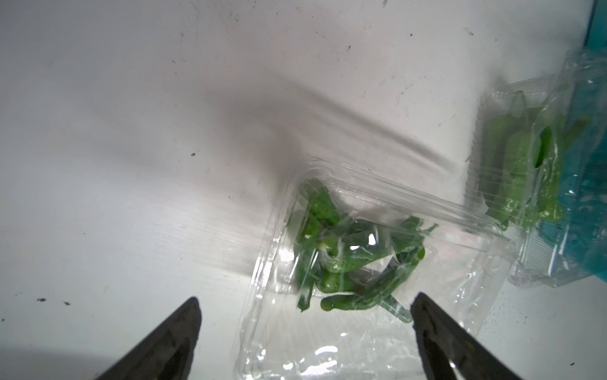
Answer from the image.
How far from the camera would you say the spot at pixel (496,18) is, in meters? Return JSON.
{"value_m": 0.184}
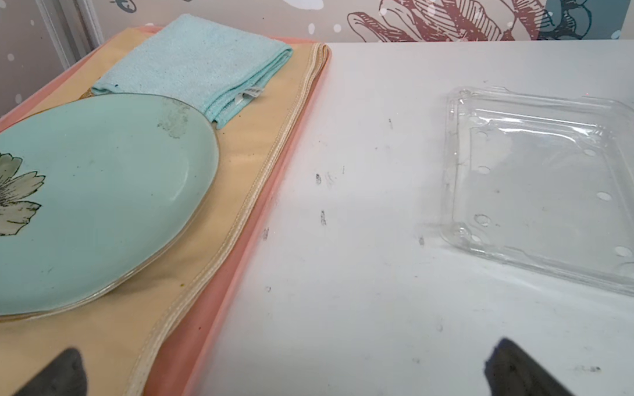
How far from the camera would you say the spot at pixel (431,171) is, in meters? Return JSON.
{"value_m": 0.299}
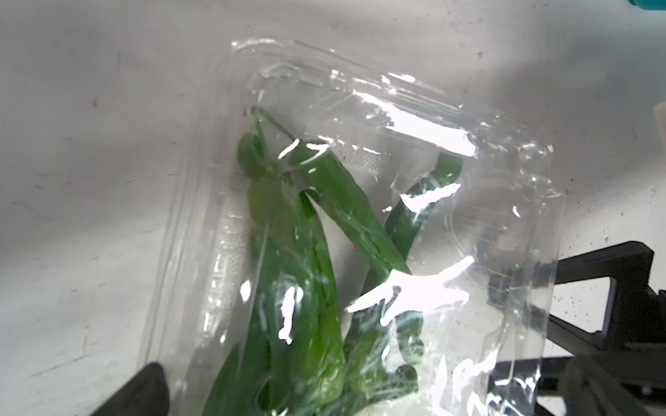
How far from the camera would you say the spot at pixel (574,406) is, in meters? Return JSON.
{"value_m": 0.093}
